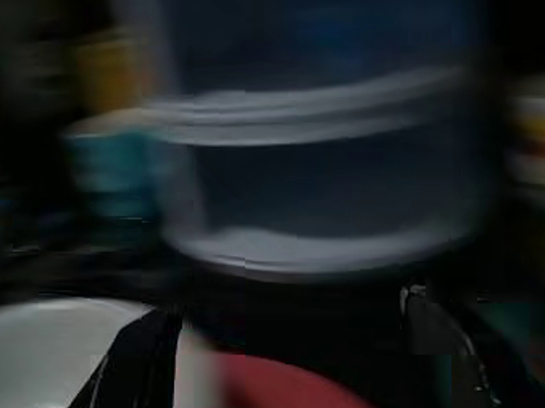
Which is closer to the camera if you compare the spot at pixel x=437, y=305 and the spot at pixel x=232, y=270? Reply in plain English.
the spot at pixel x=437, y=305
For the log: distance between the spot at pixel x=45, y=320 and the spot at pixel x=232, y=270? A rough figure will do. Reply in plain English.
Roughly 6 in.
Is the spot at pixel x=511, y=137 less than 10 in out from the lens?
No
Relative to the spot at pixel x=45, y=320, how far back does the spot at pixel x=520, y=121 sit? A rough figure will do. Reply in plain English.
7 in farther.
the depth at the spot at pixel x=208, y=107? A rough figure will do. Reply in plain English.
Somewhere near 16 in.
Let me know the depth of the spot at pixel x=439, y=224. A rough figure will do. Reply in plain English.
Approximately 17 in.
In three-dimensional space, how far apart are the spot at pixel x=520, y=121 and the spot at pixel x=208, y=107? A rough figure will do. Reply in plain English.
Close to 9 in.
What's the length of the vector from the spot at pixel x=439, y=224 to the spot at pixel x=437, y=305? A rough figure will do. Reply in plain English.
About 13 in apart.
